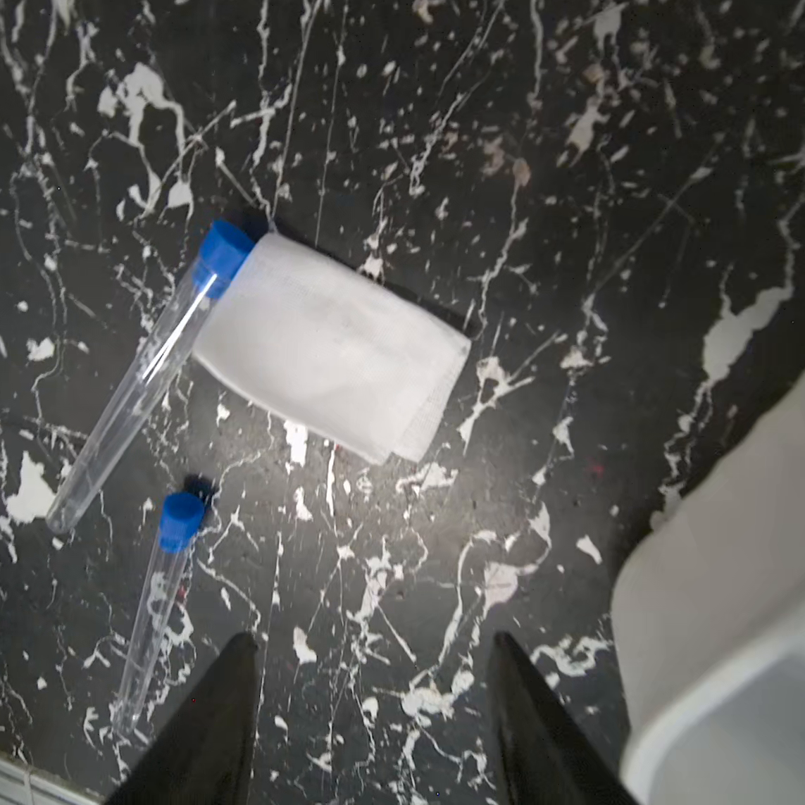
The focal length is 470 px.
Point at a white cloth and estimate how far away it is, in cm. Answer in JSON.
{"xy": [317, 345], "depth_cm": 15.9}
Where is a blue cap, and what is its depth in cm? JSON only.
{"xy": [227, 246], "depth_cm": 14.6}
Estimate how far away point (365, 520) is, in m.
0.187
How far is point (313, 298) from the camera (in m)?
0.153
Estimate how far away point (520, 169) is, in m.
0.135
